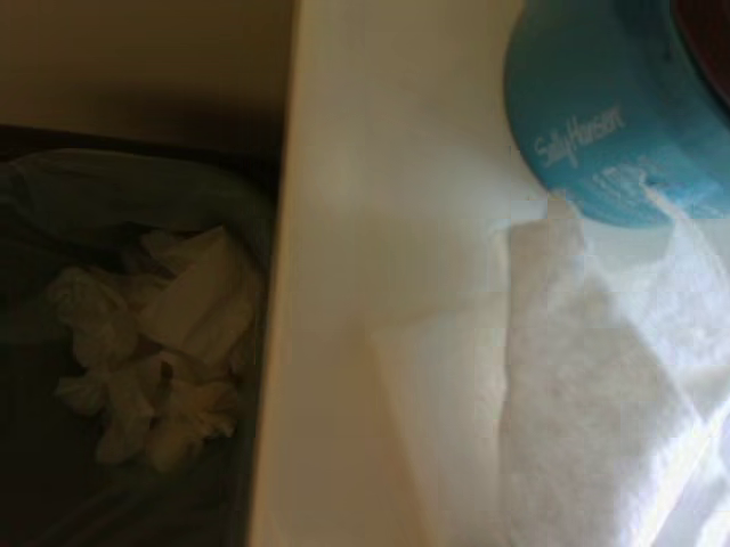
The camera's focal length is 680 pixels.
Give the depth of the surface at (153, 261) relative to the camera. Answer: 80.5 cm.
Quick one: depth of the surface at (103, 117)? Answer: 73.2 cm.
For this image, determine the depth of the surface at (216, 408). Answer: 75.8 cm.
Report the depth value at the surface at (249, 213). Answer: 61.0 cm.
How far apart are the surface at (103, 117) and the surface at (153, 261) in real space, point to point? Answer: 17.0 cm.
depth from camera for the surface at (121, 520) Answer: 67.2 cm.
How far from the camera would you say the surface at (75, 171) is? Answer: 57.3 cm.
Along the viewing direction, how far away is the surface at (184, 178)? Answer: 58.2 cm.
